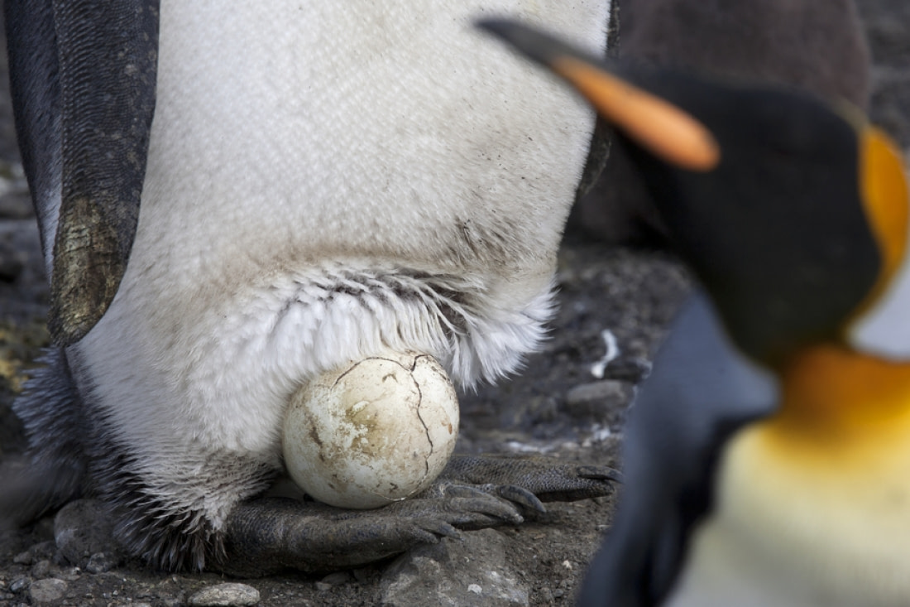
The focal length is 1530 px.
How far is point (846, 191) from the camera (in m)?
0.426
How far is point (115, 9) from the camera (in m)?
0.617
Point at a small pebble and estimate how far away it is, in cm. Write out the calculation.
Location: (225, 596)
Endpoints: (189, 598), (258, 594)
Size in the image = sqrt((258 - 189)^2 + (598 - 594)^2) = 69 px
True size ≈ 2.9 cm
Depth = focal length * true size / size in the image = 1530 * 2.9 / 69 = 64.3 cm
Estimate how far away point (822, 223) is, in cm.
42.8
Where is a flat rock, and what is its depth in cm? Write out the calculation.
Location: (84, 532)
Endpoints: (67, 504), (115, 562)
Size in the image = sqrt((115 - 67)^2 + (562 - 504)^2) = 75 px
True size ≈ 3.4 cm
Depth = focal length * true size / size in the image = 1530 * 3.4 / 75 = 69.4 cm
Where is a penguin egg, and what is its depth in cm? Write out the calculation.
Location: (372, 431)
Endpoints: (287, 468), (454, 391)
Size in the image = sqrt((454 - 287)^2 + (468 - 391)^2) = 184 px
True size ≈ 7.7 cm
Depth = focal length * true size / size in the image = 1530 * 7.7 / 184 = 64.0 cm
